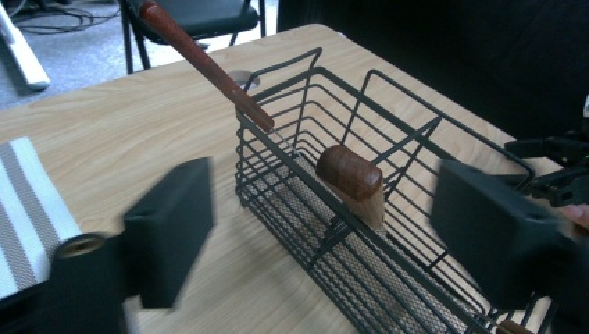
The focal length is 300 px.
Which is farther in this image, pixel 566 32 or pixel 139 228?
pixel 566 32

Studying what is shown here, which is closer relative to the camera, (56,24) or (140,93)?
(140,93)

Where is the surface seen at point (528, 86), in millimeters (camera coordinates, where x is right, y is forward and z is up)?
(794, 1014, 272)

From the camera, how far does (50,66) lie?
132.7cm

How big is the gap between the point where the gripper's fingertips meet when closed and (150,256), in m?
0.065

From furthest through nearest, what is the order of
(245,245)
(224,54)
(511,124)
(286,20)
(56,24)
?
(56,24)
(286,20)
(511,124)
(224,54)
(245,245)

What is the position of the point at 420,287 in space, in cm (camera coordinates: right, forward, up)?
(10.5, 25.1, -10.0)

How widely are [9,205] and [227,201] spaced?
18.2 cm

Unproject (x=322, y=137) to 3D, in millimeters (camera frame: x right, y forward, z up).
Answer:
(35, 370, 37)

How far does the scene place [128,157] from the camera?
307mm

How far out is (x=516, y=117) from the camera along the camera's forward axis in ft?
3.530

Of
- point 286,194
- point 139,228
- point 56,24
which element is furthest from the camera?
point 56,24

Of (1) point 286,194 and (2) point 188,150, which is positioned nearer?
(1) point 286,194

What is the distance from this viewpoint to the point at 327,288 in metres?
0.248

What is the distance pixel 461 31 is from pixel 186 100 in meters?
1.141

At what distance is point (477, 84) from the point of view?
1.142 m

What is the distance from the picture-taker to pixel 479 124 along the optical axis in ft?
1.468

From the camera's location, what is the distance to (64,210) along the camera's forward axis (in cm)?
26.0

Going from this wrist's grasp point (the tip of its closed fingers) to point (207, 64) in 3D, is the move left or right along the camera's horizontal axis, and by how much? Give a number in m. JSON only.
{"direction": "left", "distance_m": 0.055}

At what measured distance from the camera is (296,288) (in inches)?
9.72

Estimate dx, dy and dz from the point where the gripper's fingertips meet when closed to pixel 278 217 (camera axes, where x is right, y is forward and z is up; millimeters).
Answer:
(-25, 172, -40)

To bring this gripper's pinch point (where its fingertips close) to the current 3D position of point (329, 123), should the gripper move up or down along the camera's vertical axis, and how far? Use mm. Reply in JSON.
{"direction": "up", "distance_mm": 65}

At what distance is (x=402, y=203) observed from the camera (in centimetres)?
32.6

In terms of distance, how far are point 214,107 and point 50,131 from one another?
173mm

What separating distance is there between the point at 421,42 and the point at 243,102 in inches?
51.45

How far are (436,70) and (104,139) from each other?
1.277 metres

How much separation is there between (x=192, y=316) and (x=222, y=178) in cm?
13.1
